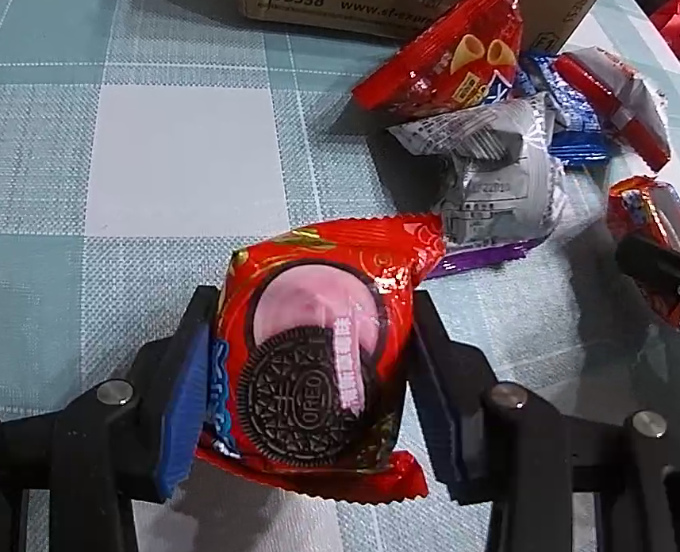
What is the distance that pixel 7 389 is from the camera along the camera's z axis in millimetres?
128

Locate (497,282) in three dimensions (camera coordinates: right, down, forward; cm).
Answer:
(6.8, 0.5, 20.4)

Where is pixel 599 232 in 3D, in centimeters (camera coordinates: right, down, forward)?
(14.1, -1.8, 24.0)

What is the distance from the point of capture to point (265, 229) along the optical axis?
7.06 inches

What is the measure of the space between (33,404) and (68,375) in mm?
16

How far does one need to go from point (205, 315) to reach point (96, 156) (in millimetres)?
100

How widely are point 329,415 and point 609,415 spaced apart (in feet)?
0.521

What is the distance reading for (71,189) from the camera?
16.0 centimetres

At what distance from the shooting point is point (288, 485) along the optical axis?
11.3 cm

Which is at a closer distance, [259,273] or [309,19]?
[259,273]

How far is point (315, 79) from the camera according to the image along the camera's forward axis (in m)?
0.217

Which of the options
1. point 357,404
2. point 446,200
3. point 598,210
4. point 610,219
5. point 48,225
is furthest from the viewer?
point 598,210

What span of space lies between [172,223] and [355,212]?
7.2cm

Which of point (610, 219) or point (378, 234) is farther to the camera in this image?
point (610, 219)

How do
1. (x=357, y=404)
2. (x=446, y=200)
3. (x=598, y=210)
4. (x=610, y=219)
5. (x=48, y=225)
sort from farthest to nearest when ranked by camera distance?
(x=598, y=210)
(x=610, y=219)
(x=446, y=200)
(x=48, y=225)
(x=357, y=404)

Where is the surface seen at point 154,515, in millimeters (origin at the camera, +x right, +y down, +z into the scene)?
(-54, 76, 130)

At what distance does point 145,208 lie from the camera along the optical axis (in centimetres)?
16.7

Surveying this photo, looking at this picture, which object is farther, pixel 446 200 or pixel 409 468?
pixel 446 200

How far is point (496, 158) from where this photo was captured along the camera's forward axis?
6.78 inches

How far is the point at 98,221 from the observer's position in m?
0.159

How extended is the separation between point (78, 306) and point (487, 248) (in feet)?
0.519

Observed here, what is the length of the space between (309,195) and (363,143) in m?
0.040

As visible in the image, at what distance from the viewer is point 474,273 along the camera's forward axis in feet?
0.664
